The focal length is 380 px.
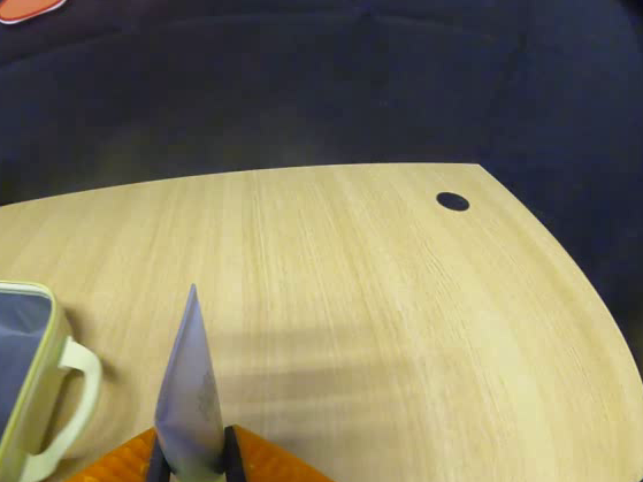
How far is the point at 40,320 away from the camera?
31.2 cm

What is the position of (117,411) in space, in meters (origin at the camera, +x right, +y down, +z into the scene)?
(-0.179, 0.183, 0.273)

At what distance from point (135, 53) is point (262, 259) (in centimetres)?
38.0

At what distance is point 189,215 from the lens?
542 millimetres

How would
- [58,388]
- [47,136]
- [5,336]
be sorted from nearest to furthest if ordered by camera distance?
1. [58,388]
2. [5,336]
3. [47,136]

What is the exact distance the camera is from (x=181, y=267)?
17.65 inches

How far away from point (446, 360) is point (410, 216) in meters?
0.268

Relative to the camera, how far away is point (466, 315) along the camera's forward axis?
16.01 inches

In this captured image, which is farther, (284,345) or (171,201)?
(171,201)

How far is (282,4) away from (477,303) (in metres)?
0.495

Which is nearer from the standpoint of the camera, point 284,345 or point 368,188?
point 284,345

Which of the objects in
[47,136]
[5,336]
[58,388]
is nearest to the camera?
[58,388]

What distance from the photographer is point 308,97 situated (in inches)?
21.54

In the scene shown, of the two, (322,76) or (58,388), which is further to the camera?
(322,76)

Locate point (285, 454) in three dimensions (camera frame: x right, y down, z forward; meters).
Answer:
(-0.006, 0.083, 0.109)

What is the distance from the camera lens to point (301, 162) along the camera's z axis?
0.647 m

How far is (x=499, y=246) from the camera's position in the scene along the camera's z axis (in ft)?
1.706

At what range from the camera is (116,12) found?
0.360m

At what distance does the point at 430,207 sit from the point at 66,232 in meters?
0.596

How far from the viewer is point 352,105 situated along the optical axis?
0.571 m

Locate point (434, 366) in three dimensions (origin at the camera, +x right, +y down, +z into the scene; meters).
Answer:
(0.124, 0.135, 0.349)

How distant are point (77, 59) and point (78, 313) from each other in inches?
16.53

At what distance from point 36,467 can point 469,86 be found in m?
0.811
